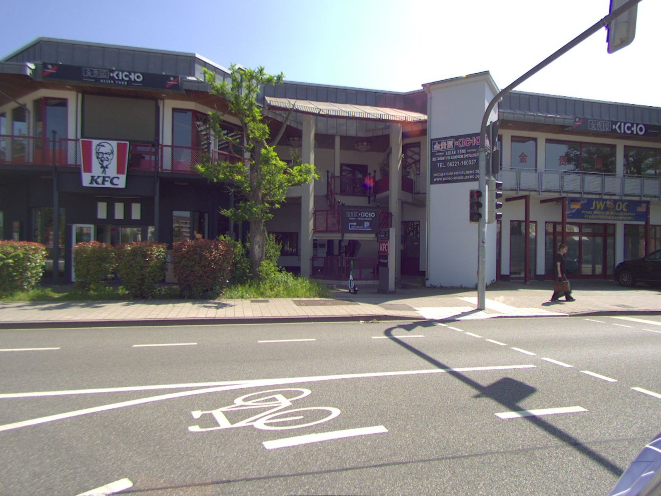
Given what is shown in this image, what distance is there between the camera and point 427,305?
11.0 metres

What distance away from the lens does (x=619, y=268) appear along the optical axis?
730 inches

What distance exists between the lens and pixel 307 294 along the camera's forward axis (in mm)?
11834

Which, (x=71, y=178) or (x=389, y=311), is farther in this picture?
(x=71, y=178)

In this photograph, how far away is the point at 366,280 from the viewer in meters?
16.6

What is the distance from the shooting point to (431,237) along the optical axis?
53.1ft

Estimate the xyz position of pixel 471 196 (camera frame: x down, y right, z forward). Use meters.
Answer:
(-1.28, 3.66, 10.60)

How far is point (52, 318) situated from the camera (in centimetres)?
808

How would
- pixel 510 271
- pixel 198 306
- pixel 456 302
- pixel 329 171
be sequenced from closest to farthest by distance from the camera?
pixel 198 306 → pixel 456 302 → pixel 510 271 → pixel 329 171

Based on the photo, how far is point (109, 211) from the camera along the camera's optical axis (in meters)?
15.8

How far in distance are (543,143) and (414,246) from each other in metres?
7.92

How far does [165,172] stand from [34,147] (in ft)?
18.9

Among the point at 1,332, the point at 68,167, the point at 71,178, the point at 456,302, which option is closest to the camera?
the point at 1,332

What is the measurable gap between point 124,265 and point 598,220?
2159 centimetres

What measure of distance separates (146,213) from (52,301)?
6.62 meters

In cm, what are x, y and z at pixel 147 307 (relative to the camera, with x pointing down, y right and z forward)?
(132, -425, 951)

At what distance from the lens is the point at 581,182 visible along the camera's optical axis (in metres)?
18.5

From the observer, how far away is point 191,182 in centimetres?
1598

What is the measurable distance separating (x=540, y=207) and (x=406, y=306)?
13.1 m

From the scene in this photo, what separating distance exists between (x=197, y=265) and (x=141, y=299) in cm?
168

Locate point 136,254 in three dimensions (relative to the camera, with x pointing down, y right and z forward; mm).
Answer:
(170, -4968, 10508)

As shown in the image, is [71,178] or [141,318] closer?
[141,318]

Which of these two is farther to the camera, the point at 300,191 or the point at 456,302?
the point at 300,191
